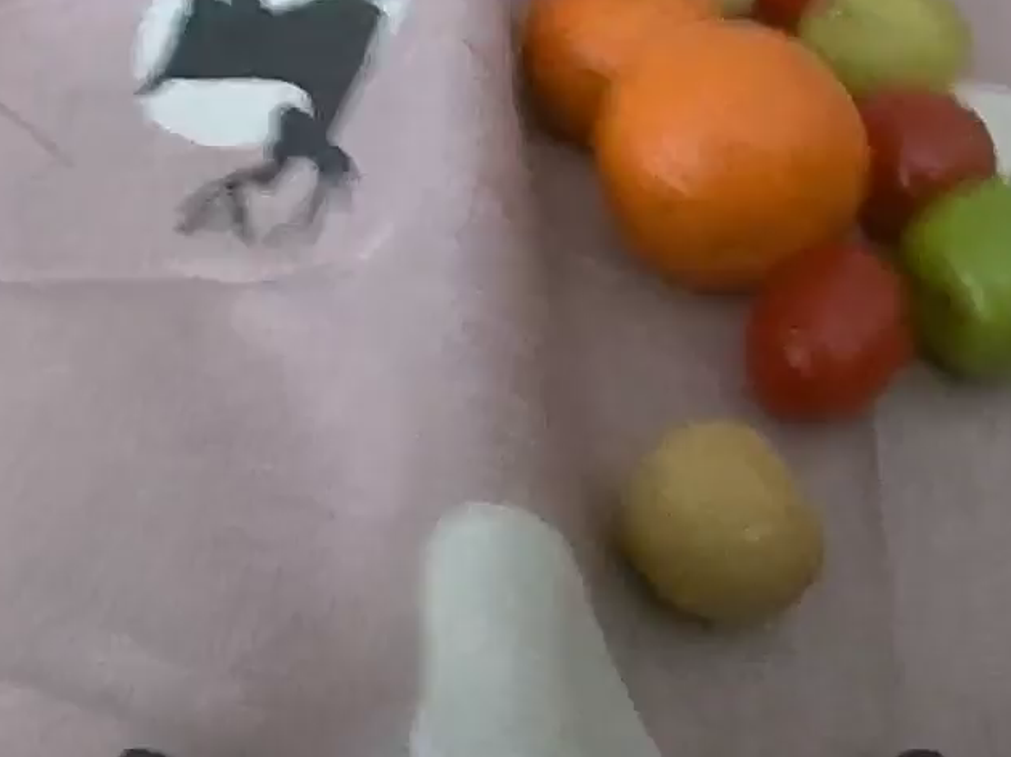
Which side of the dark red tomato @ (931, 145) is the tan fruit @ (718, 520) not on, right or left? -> right
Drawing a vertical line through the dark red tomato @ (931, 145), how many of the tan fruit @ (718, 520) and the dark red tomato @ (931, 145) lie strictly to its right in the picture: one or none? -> none
